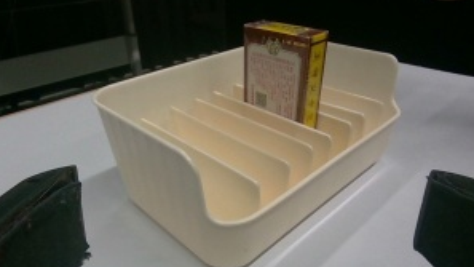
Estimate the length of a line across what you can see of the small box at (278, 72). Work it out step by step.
Real size: about 6.5 cm
Endpoints: (244, 68), (322, 78)
Size in pixels = sqrt((322 - 244)^2 + (78 - 68)^2) = 79 px
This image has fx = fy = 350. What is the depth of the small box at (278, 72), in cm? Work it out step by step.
Depth = focal length * real size / size in pixels = 350 * 6.5 / 79 = 28.8 cm
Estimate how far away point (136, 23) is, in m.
1.864
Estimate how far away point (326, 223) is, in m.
0.261
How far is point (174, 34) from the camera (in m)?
2.065
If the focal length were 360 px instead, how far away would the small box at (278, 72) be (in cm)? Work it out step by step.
Depth = focal length * real size / size in pixels = 360 * 6.5 / 79 = 29.6 cm
